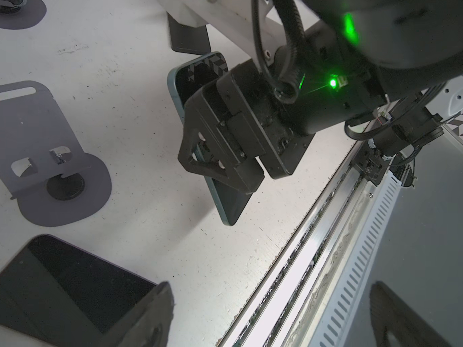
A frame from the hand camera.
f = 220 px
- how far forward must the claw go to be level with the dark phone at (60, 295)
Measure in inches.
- 3.2 in in the pointing direction.
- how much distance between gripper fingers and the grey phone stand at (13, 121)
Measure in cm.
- I'd put it at 26.1 cm.
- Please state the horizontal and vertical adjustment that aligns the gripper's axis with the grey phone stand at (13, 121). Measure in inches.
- Shift 8.8 in left and 1.0 in up.
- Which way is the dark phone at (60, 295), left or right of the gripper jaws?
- Left, judging by the image.
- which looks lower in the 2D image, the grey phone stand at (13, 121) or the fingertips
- The fingertips are lower in the 2D image.
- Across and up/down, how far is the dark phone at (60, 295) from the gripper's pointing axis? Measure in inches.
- Move 7.9 in left and 5.1 in down.
